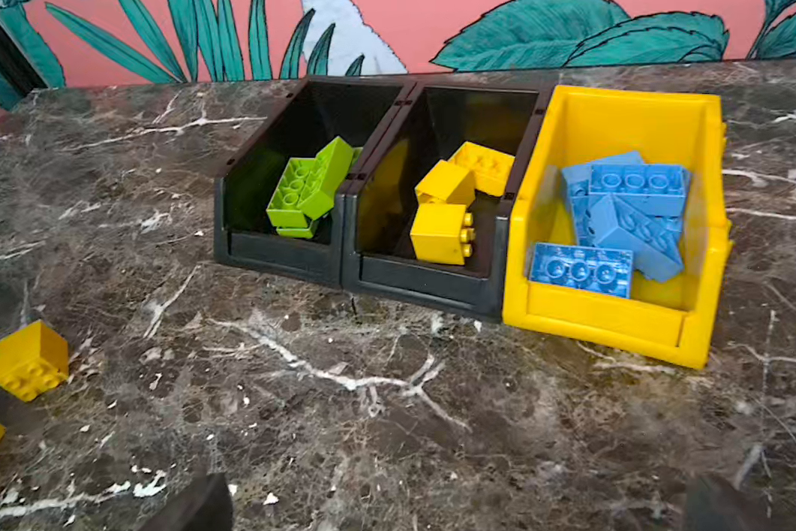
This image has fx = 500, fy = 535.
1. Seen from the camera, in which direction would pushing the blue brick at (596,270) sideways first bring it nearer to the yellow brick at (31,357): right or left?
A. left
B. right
A. left
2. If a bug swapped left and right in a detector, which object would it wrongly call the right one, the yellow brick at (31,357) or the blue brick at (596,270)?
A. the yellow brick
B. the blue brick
A. the yellow brick
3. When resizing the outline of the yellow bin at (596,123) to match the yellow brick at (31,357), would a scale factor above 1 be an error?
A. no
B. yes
B. yes
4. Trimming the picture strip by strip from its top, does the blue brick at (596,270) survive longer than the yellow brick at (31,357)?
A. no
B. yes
A. no
